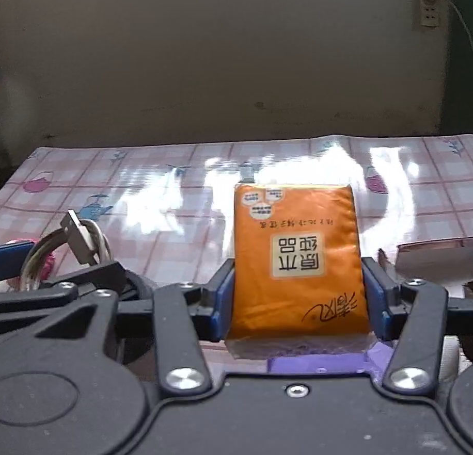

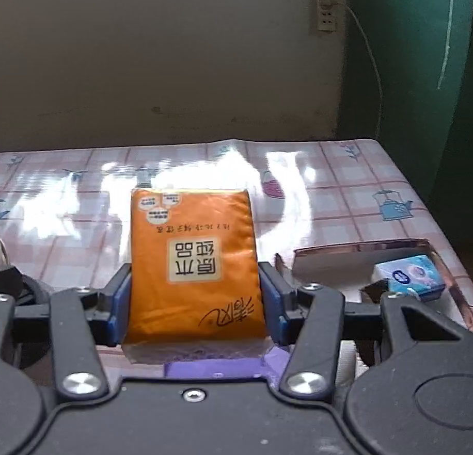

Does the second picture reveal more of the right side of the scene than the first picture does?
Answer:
yes
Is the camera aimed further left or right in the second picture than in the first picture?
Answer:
right
